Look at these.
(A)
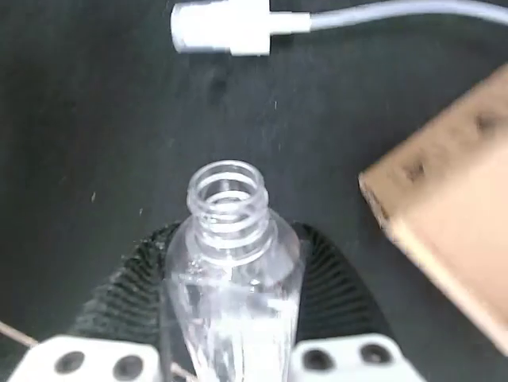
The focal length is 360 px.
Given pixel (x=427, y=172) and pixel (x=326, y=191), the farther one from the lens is pixel (x=326, y=191).
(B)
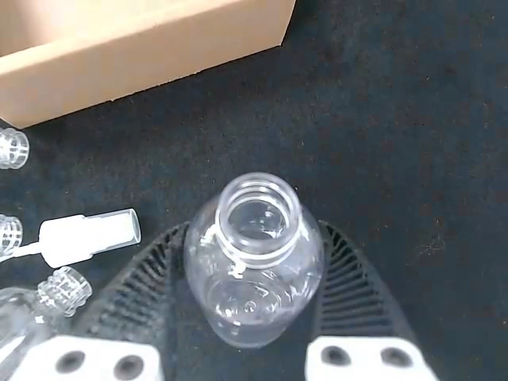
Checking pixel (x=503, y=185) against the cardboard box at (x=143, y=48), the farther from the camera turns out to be pixel (x=503, y=185).
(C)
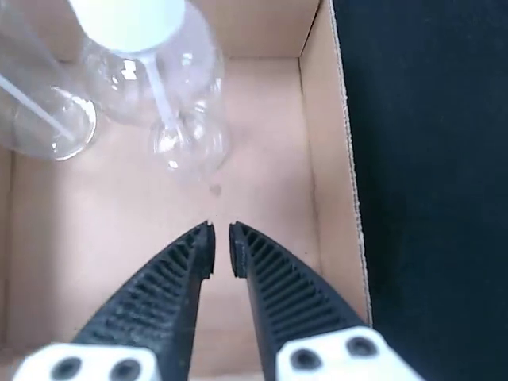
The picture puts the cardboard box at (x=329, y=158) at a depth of 16.7 cm.
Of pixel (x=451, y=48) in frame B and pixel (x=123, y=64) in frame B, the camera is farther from pixel (x=451, y=48) in frame B.
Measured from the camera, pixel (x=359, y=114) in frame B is 20.9 cm away.
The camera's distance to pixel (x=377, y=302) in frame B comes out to 9.4 cm.
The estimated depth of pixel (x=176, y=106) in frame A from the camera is 18.0 cm.
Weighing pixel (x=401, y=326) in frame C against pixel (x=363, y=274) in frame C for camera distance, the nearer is pixel (x=363, y=274) in frame C.
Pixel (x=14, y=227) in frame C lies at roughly 18.1 cm from the camera.
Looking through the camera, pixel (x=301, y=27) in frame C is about 17.5 cm away.
